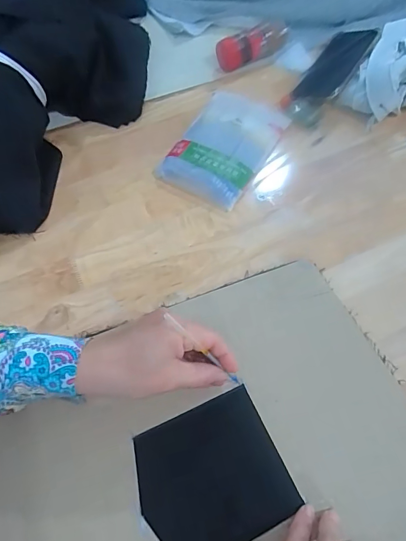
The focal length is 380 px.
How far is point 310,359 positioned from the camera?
36.2 cm

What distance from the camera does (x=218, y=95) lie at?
1.830 feet

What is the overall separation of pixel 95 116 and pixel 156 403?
0.40 m

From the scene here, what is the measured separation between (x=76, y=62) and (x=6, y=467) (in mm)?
457

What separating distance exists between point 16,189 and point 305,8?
1.693ft

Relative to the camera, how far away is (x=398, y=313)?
0.39 m

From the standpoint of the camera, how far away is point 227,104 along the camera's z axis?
21.09 inches

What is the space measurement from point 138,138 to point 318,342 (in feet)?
1.19

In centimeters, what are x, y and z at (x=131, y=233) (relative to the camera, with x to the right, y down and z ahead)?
(-8.2, -4.1, 45.4)

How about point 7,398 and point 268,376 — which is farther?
point 268,376

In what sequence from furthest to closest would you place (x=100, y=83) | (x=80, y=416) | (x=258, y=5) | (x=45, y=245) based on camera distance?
(x=258, y=5) > (x=100, y=83) > (x=45, y=245) > (x=80, y=416)

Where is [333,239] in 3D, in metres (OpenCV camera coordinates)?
(0.153, -0.035, 0.437)

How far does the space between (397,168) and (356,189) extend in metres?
0.07

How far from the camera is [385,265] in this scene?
1.373 feet

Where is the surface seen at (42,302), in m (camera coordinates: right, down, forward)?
(-0.172, 0.036, 0.418)

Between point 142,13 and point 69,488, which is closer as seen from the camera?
point 69,488

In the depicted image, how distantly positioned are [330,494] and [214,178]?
357mm

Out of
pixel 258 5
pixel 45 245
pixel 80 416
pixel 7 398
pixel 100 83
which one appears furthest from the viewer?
pixel 258 5

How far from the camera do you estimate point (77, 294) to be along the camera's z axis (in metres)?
0.42

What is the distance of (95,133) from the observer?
1.779ft

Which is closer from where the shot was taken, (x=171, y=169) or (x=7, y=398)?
(x=7, y=398)

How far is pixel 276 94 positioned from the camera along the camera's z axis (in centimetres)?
56.2

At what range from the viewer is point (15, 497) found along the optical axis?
12.19 inches
